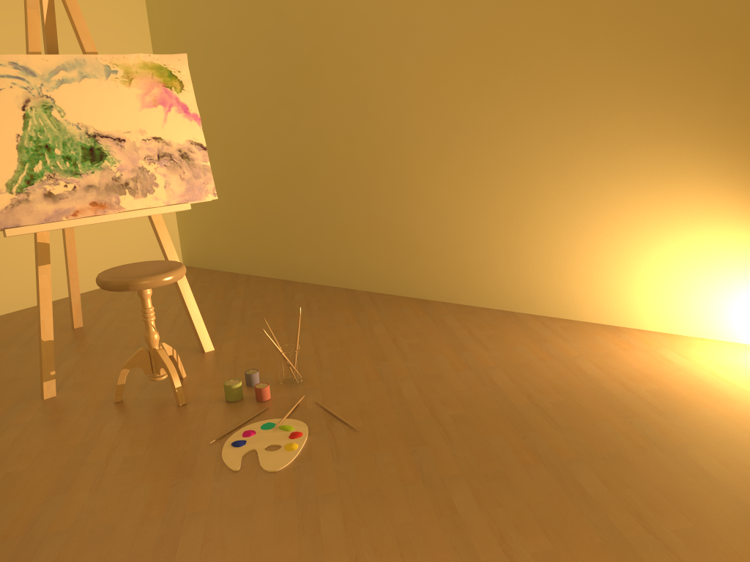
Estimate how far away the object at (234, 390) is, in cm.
267.8
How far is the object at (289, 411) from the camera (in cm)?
252.0
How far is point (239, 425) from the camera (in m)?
2.44
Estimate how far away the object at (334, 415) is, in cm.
247.2
